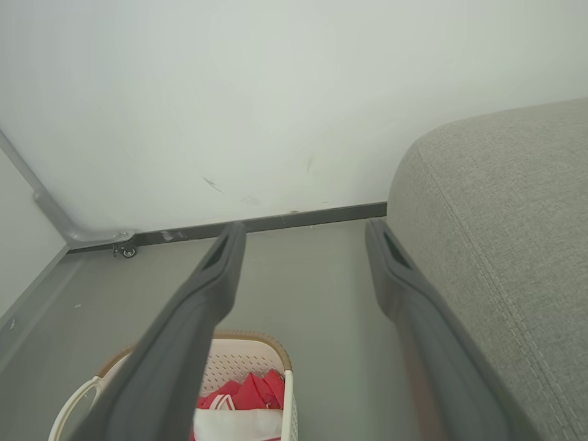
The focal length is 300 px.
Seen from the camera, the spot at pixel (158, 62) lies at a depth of 0.64 meters.
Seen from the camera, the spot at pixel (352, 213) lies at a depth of 0.82 meters.
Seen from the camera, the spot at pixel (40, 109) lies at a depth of 0.71 meters.
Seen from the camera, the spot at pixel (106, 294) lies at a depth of 0.80 meters.
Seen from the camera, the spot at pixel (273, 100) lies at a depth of 0.66 meters.
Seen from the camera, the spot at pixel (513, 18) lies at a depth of 0.54 meters.
